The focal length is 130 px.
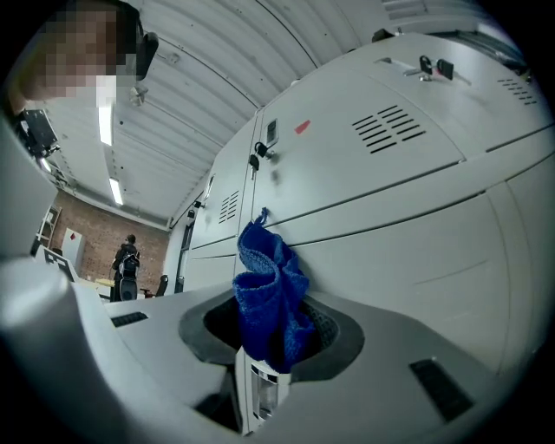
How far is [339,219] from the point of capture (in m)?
0.114

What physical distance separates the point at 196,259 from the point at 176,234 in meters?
3.976

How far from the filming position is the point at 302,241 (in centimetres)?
13.2

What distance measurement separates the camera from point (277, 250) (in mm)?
119

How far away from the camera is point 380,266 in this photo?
8.0 centimetres

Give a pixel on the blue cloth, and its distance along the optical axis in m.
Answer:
(270, 303), 0.065 m

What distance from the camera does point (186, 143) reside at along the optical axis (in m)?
1.433

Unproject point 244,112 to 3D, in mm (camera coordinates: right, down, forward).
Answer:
(-355, -1187, 1197)

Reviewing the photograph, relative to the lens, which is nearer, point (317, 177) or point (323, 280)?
point (323, 280)

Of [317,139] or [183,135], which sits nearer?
[317,139]

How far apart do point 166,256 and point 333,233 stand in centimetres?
484.1

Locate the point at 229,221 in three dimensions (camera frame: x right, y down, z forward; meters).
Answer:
(-0.094, 0.005, 0.249)

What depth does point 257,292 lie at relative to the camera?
0.206ft

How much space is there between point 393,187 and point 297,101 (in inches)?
11.59

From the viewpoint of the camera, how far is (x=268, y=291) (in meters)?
0.066

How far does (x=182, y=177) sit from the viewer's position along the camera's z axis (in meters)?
2.033

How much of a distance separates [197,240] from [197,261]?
0.070m

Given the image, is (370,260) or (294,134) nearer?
(370,260)
